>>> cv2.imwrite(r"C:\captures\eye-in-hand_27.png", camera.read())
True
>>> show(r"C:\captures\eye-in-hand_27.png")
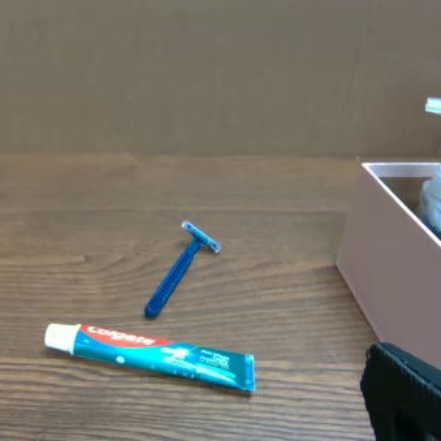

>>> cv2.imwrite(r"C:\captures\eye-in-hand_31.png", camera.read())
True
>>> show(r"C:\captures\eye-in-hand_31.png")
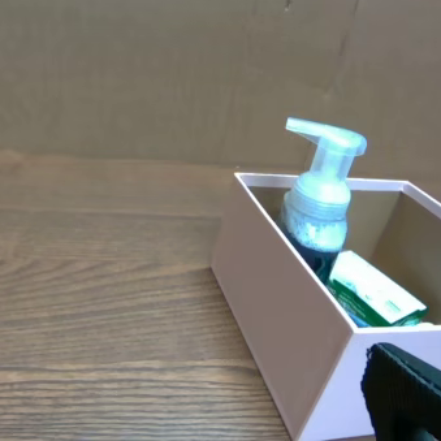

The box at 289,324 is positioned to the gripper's right.
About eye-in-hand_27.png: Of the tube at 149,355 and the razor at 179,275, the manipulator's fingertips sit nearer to the tube.
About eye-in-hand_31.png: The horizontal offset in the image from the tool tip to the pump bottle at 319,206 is 11.2 cm to the right.
